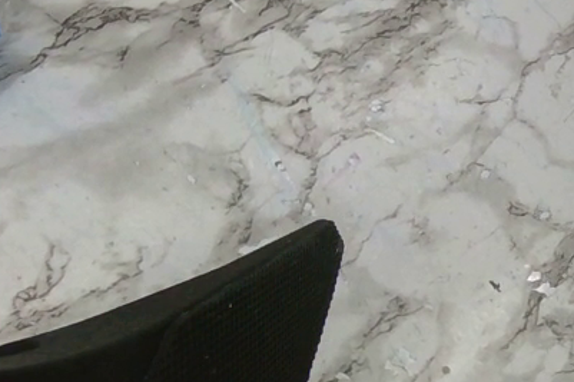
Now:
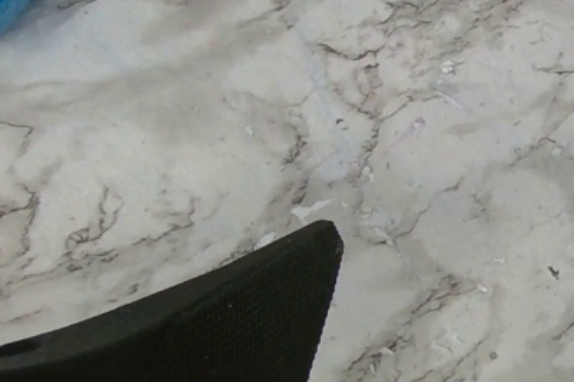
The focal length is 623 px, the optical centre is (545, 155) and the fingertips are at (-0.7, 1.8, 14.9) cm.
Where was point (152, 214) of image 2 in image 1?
[100, 266]
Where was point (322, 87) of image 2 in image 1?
[259, 134]
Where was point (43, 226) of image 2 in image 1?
out of view
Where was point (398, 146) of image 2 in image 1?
[336, 182]
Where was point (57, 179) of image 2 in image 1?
[2, 241]
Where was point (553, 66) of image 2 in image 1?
[473, 97]
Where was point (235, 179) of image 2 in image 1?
[181, 226]
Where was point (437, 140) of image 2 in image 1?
[372, 173]
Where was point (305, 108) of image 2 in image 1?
[244, 153]
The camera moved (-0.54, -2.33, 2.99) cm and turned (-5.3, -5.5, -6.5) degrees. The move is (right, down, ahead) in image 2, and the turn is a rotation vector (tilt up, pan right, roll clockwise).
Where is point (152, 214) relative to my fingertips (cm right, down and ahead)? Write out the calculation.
Same point in image 1: (100, 266)
Lens distortion: small
Without the rotation = (100, 266) rotated by (5.3, 5.5, 6.5) degrees = (182, 158)
Parallax in y = 158 - 214 = -56 px
Pixels from centre = 158 - 155 = 3 px
Depth = (focal length × move down - pixels from centre × move ahead) / parallax = (623 × (-2.33) - 3 × 2.99) / (-56) = (-1451.59 - 8.97) / (-56) = -1460.56 / (-56) = 26.1 cm
Right of the camera ≈ -16.7 cm
Down from the camera ≈ 2.5 cm
From the fingertips = (right, down, depth) - fingertips = (-16.7, 2.5, 26.1) - (-0.7, 1.8, 14.9) = (-16.0, 0.7, 11.2) cm
Between the fingers? no
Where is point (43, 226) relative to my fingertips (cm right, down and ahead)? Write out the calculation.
Same point in image 1: out of view, so can't triangulate
Depth ≈ 24.6 cm
Right of the camera ≈ -20.1 cm
Down from the camera ≈ 2.9 cm
From the fingertips = (right, down, depth) - fingertips = (-20.1, 2.9, 24.6) - (-0.7, 1.8, 14.9) = (-19.4, 1.1, 9.7) cm
Between the fingers? no
